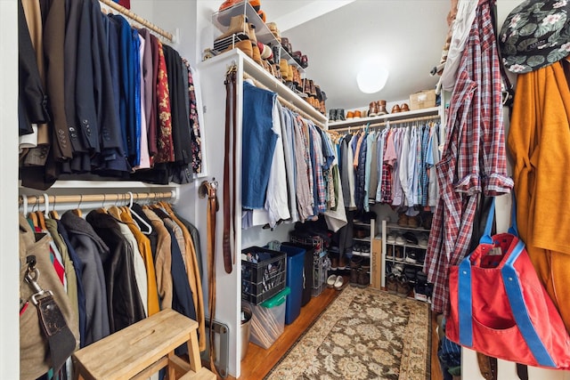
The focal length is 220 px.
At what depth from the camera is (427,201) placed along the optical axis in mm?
2023

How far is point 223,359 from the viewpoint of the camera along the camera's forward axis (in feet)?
4.19

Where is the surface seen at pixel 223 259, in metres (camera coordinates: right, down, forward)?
(-0.34, 0.39, 1.24)

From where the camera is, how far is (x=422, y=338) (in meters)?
1.63

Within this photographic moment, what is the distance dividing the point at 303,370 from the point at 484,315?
1085mm

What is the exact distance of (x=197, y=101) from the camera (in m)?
1.32

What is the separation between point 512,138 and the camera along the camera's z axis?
0.74 metres

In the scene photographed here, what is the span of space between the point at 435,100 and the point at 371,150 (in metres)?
0.83

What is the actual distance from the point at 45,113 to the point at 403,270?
286cm

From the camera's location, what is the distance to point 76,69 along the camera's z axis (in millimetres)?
789

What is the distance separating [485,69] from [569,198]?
472mm

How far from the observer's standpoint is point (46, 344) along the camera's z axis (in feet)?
2.08

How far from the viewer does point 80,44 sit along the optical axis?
0.81m

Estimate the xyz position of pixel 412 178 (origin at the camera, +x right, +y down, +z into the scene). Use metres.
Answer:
(1.19, -0.11, 2.08)

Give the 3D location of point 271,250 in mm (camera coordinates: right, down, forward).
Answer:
(-115, 505, 1862)

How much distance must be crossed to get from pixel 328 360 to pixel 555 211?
1374 millimetres

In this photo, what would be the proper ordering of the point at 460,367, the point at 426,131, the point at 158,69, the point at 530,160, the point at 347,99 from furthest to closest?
1. the point at 347,99
2. the point at 426,131
3. the point at 158,69
4. the point at 460,367
5. the point at 530,160

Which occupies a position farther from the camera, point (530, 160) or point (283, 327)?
point (283, 327)

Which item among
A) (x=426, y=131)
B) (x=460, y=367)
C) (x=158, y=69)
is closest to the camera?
(x=460, y=367)

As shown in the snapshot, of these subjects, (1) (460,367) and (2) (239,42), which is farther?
(2) (239,42)

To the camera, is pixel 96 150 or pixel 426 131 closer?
pixel 96 150

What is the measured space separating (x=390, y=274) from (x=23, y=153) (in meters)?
2.83

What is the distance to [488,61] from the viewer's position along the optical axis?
778mm
